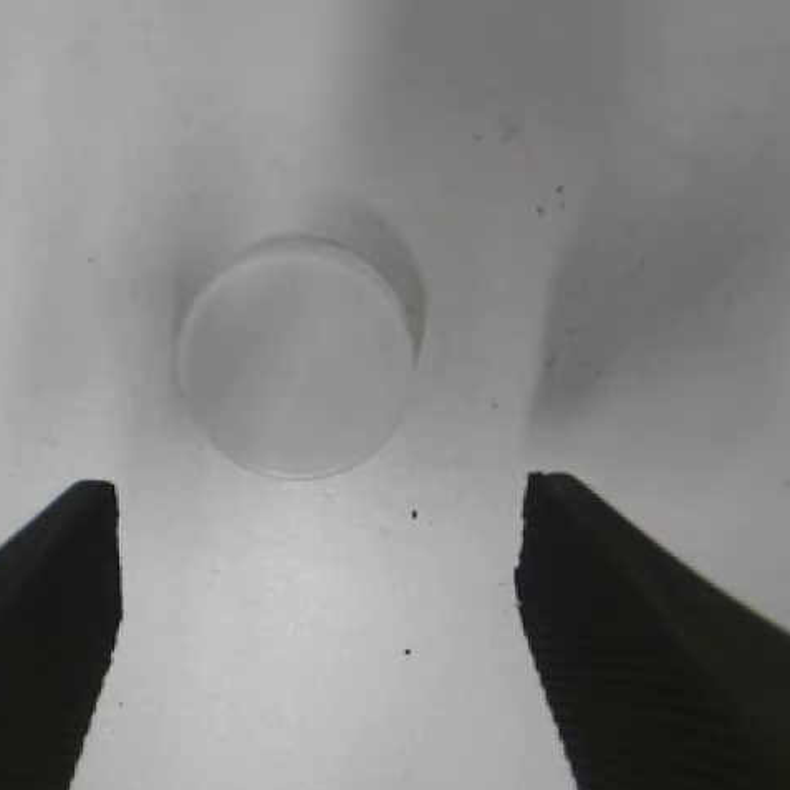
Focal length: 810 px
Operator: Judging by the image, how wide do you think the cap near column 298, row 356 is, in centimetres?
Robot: 4.0 cm
